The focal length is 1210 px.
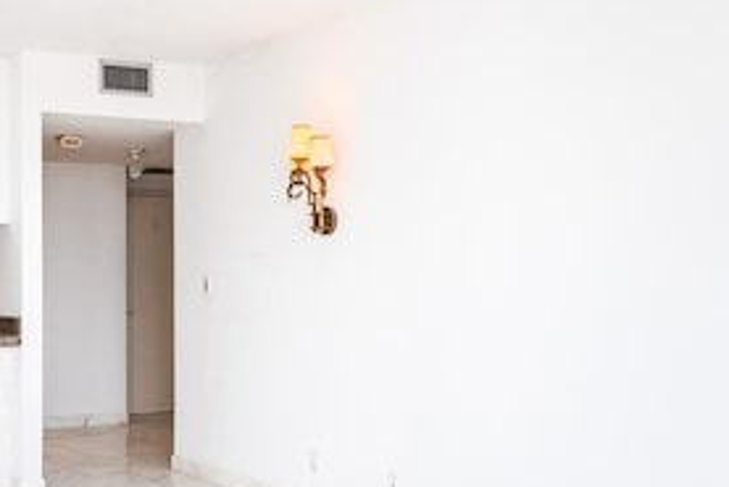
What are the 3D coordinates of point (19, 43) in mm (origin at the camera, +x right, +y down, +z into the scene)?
(-1914, -1108, 6883)

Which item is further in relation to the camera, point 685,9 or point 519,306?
point 519,306

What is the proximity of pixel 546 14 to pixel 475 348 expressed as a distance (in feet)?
4.62

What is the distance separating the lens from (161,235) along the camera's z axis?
36.6ft

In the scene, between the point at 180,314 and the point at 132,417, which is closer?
the point at 180,314

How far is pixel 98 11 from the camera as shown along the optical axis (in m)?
6.09

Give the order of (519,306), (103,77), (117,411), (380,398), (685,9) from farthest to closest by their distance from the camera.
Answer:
(117,411)
(103,77)
(380,398)
(519,306)
(685,9)

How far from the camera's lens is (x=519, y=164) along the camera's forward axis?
192 inches

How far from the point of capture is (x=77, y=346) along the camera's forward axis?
10214 millimetres

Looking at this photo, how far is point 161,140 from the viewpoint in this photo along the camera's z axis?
8.45 meters

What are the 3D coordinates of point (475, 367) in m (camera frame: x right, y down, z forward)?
(0.47, 0.53, 5.09)

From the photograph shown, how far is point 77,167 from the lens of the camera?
33.6 feet

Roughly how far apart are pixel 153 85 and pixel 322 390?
232 centimetres

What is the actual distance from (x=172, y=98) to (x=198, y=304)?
1274 millimetres

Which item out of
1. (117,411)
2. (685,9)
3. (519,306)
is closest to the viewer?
(685,9)

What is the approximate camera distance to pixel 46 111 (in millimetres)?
7145

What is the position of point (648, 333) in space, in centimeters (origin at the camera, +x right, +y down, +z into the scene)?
(100, 31, 418)

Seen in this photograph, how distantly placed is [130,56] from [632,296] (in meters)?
4.00

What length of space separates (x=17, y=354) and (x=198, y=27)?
2.25 meters

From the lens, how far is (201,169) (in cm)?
763

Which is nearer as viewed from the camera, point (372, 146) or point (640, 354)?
point (640, 354)

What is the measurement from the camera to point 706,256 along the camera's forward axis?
13.0 ft

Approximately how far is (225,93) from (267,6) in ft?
4.77
